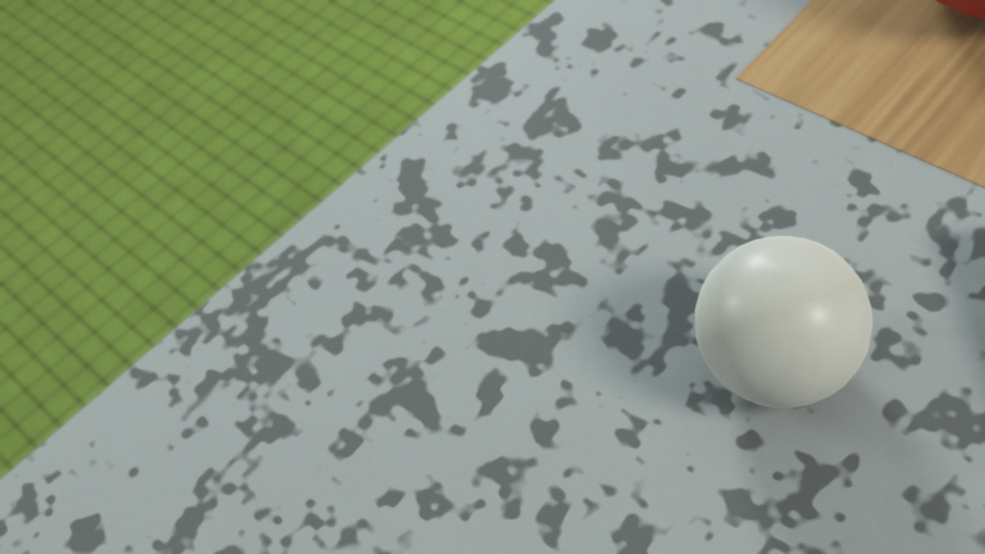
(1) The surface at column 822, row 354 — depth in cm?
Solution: Looks like 25 cm.
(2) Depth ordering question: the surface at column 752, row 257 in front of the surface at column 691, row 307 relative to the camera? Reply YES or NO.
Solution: YES
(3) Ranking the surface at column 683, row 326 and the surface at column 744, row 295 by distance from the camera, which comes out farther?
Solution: I'd go with the surface at column 683, row 326.
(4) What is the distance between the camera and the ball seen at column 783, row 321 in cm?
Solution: About 24 cm.
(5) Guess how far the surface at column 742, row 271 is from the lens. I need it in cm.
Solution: I'd estimate 25 cm.
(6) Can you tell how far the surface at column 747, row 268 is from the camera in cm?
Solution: Looks like 25 cm.
